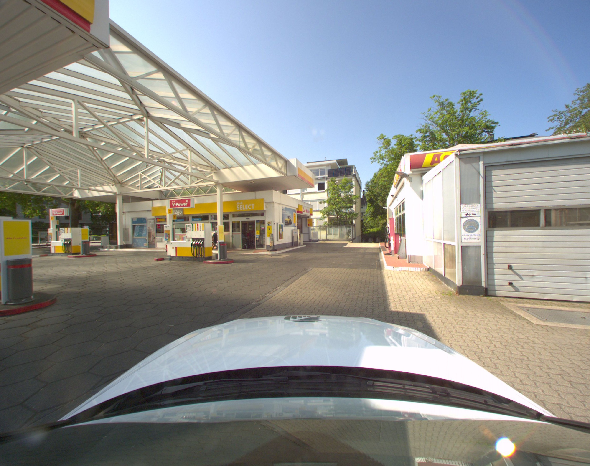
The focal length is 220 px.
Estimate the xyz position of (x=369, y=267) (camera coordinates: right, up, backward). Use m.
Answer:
(2.85, -1.42, -9.02)

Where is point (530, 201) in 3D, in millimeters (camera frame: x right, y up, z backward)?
(5138, 658, -4911)

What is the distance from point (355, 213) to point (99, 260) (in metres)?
26.7

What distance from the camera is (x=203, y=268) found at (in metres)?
9.27

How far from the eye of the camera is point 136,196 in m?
21.2

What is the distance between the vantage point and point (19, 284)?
4.58 m

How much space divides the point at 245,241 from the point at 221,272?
29.3 feet

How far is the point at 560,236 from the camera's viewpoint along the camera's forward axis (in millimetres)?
4774

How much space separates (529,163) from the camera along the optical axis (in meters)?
4.89

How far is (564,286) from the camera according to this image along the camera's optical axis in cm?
477

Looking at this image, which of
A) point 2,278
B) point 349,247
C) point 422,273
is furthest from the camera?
point 349,247

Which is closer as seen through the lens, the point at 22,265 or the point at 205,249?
the point at 22,265

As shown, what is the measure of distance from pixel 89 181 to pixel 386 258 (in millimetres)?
25418

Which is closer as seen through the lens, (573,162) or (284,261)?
(573,162)

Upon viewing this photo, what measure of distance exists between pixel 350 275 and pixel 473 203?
384 centimetres

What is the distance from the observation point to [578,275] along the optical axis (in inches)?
184

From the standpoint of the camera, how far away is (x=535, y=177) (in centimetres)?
488

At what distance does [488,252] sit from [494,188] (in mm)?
1480

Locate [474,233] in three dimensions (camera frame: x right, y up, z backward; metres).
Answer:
(4.14, -0.05, -5.23)

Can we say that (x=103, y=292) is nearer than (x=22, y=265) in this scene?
No

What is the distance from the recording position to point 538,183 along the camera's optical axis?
4.87 metres

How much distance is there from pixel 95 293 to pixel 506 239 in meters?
10.1

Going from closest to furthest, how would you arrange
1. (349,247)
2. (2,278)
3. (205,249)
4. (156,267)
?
1. (2,278)
2. (156,267)
3. (205,249)
4. (349,247)
